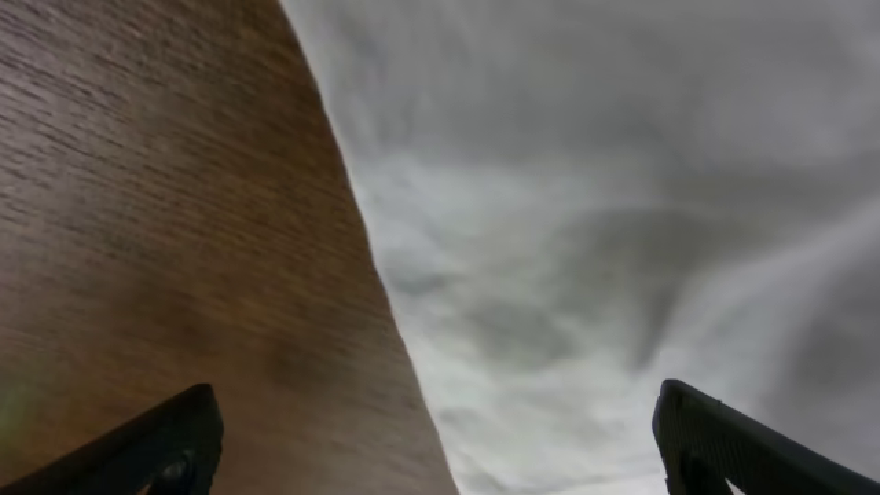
Give me the side offset to the white fabric at [609, 150], measured from the fingertips.
1: left by 3.1 cm
2: right by 3.1 cm

2

Up or down, and how much, to bring the fingers in line with the white fabric at [609, 150] in the wrist camera picture?
1: up by 5.3 cm
2: down by 5.3 cm

1

how far forward along the approach axis is the white fabric at [609, 150] relative to the finger tips

0.8 cm.

